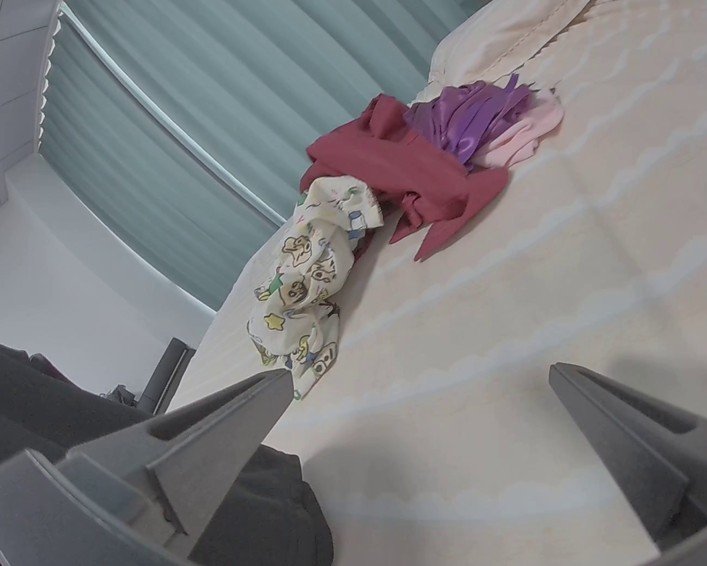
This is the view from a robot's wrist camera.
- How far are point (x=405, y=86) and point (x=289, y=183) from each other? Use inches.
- Straight line: 35.7 in.
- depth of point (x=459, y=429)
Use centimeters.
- Its depth is about 14.6 cm.
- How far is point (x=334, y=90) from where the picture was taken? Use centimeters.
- It's roughly 124.4 cm from the lens.
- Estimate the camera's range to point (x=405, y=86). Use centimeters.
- Looks like 116.7 cm.
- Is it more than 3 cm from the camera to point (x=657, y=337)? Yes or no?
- Yes
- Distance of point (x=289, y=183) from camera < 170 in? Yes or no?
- Yes
